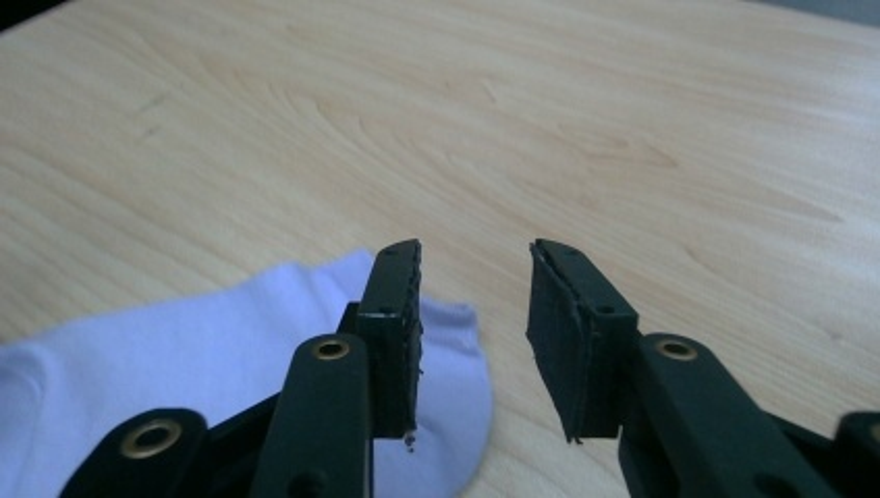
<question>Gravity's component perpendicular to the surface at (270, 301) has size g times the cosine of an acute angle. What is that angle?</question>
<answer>0°</answer>
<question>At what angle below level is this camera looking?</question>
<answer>55°</answer>
